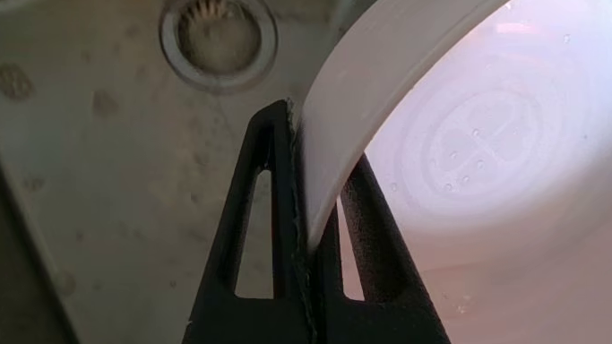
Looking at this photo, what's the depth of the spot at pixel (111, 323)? ~48.8 cm
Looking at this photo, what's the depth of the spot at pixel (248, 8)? ~56.3 cm
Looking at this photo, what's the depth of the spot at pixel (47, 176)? ~49.1 cm
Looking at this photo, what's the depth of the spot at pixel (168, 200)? ~51.8 cm
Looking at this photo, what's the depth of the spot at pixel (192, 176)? ~52.7 cm
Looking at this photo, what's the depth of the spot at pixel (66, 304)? ~48.1 cm
